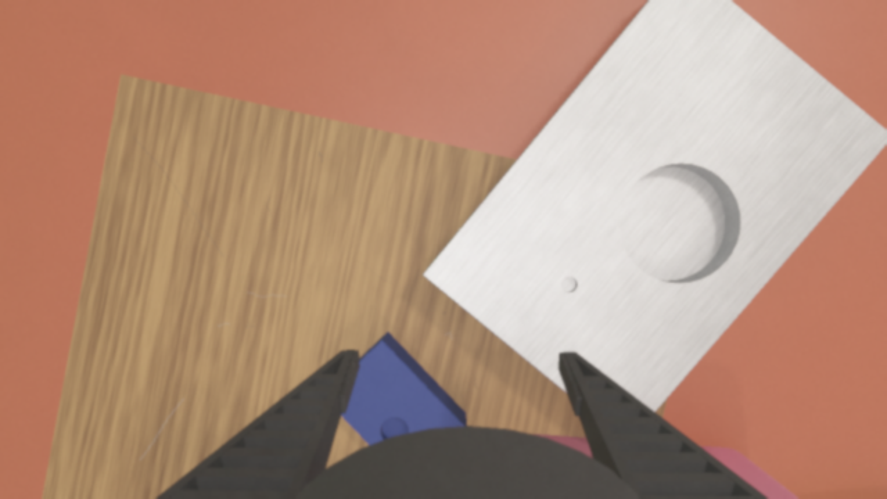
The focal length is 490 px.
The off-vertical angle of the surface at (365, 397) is 90 degrees.
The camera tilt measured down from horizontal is 87 degrees.
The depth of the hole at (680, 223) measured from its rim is 1.3 centimetres.
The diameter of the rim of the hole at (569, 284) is 0.7 centimetres.
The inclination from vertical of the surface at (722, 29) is 90 degrees.
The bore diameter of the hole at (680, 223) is 5.4 centimetres.
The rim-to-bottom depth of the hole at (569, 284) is 0.4 centimetres.
